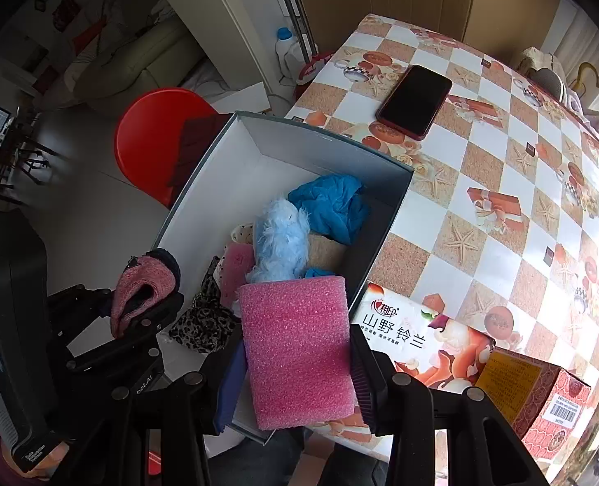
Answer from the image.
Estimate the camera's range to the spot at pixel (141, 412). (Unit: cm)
The depth is 5.7 cm.
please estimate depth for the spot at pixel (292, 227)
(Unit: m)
I'd estimate 0.230 m.
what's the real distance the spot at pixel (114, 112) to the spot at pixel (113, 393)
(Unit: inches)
Best guess: 67.9 in.
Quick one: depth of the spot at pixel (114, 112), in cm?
The spot at pixel (114, 112) sits about 109.4 cm away.
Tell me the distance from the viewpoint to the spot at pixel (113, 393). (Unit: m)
The depth is 0.057 m.
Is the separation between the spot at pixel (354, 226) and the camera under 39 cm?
Yes.
